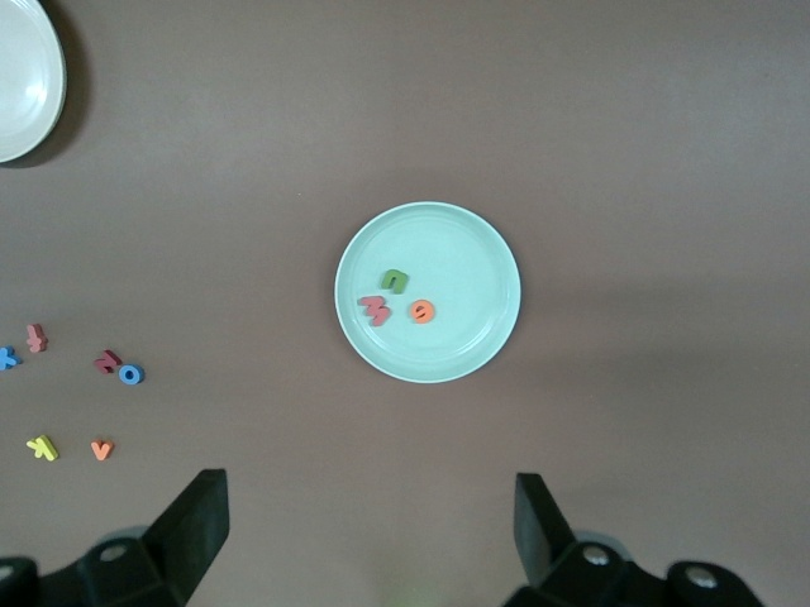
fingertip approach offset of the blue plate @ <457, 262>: 37.9 centimetres.
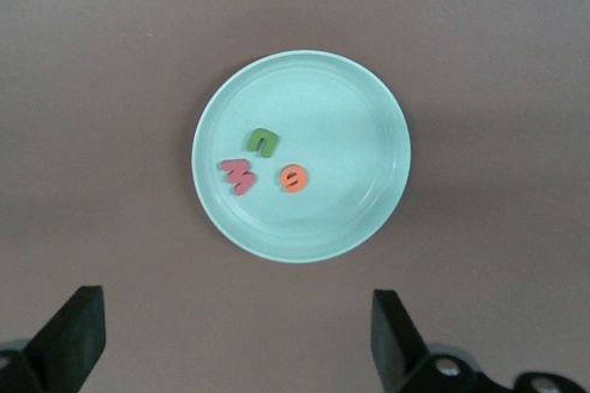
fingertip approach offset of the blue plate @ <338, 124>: 27.0 centimetres.
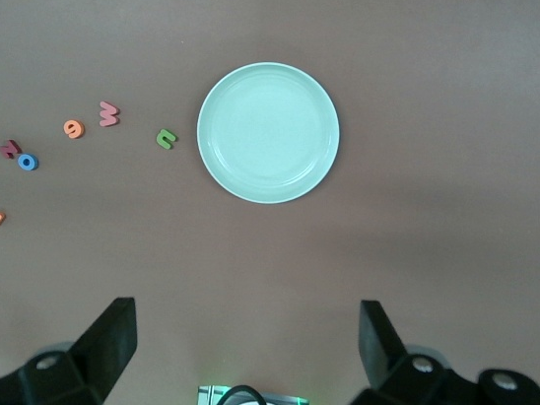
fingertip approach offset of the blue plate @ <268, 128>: 39.8 centimetres.
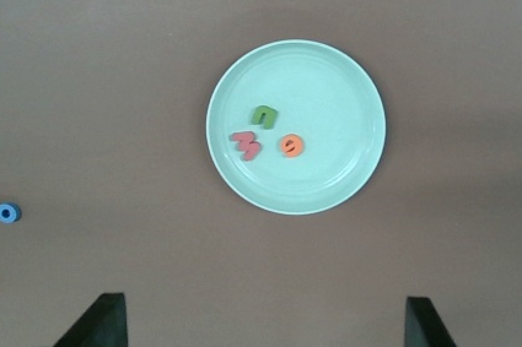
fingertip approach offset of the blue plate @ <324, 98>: 38.3 centimetres.
